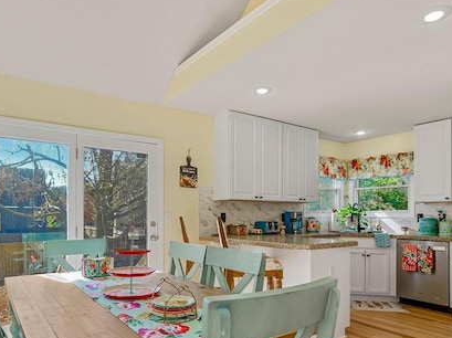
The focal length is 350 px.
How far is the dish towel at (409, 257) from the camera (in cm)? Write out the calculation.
Edge pixels: (410, 242), (409, 272)
Real size ≈ 35.2 cm
Size in the image = √((410 − 409)² + (272 − 242)²) = 30 px
Distance = focal length × real size / size in the image = 350 × 35.2 / 30 = 410.7 cm
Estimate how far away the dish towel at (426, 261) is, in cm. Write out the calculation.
Edge pixels: (426, 245), (426, 274)
Real size ≈ 33.0 cm
Size in the image = 274 − 245 = 29 px
Distance = focal length × real size / size in the image = 350 × 33.0 / 29 = 398.3 cm
